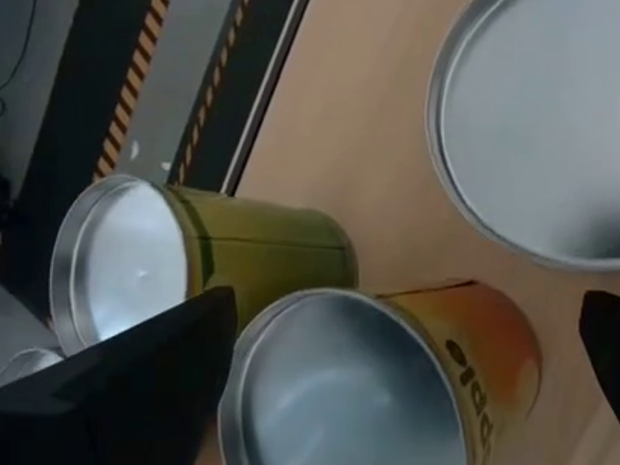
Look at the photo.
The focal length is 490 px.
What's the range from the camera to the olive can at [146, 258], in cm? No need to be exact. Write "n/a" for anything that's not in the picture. Approximately 15 centimetres.
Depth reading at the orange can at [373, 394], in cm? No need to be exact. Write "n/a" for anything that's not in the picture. Approximately 11 centimetres.
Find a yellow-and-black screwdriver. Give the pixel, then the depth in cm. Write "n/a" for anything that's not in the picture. n/a
